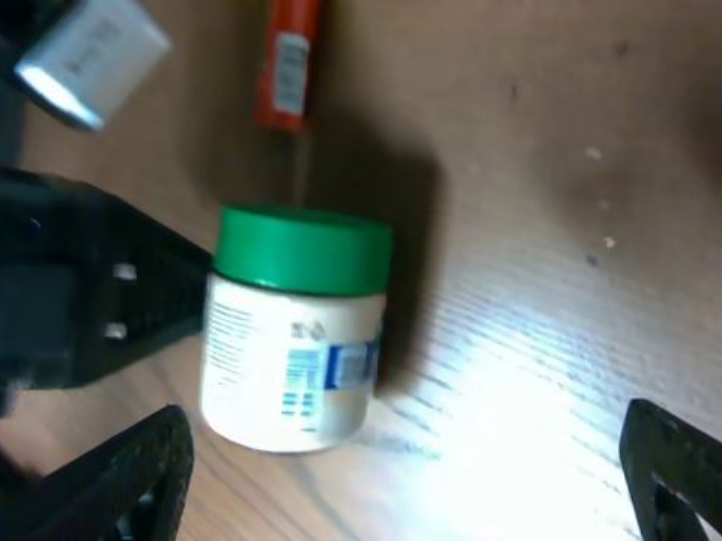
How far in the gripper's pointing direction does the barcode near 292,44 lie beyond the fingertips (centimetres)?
16.6 cm.

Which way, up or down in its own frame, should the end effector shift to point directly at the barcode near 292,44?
Up.

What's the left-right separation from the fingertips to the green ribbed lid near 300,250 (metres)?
Left 0.032 m.

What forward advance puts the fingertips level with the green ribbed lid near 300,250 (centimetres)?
7.6 cm.

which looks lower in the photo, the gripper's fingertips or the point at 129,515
The point at 129,515.

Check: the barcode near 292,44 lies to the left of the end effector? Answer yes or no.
Yes.

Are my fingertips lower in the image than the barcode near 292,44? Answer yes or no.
Yes.

